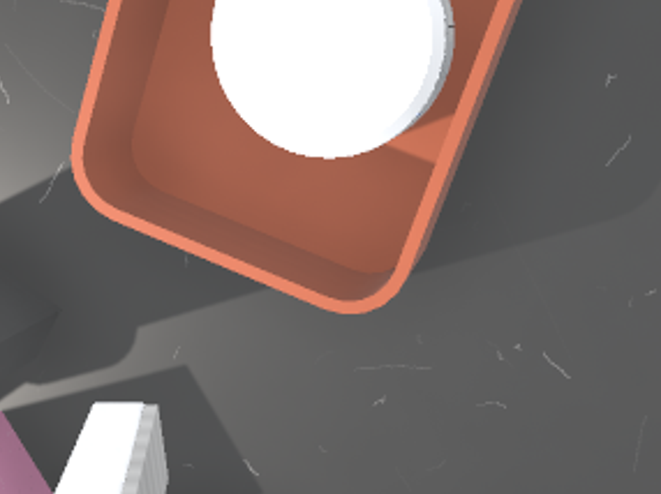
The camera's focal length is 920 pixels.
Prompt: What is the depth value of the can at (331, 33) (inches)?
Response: Approx. 12.5in

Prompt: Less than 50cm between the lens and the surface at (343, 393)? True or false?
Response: True

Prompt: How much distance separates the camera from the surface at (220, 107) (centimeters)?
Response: Approx. 37.0cm

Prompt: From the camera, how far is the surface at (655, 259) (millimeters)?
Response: Approx. 345mm

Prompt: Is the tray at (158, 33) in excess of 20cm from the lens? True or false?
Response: True

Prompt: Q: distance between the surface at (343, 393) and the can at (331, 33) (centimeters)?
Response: Approx. 15.3cm

